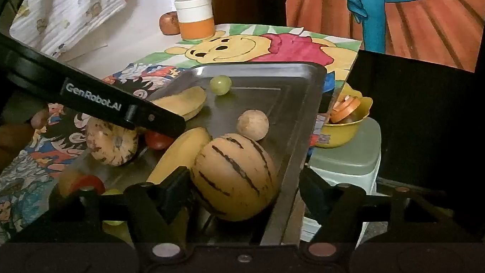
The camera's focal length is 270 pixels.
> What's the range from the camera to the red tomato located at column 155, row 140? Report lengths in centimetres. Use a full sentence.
Seen from the camera, the red tomato located at column 155, row 140 lies at a depth of 23.6 centimetres.
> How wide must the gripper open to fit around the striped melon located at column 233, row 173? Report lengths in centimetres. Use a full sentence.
Measured across, the striped melon located at column 233, row 173 comes to 4.2 centimetres.
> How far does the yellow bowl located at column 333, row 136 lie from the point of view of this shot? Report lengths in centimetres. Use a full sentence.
The range from the camera to the yellow bowl located at column 333, row 136 is 59.2 centimetres.
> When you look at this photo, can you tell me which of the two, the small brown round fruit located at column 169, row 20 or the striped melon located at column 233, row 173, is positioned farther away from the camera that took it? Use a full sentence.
Measured from the camera, the farther of the small brown round fruit located at column 169, row 20 and the striped melon located at column 233, row 173 is the small brown round fruit.
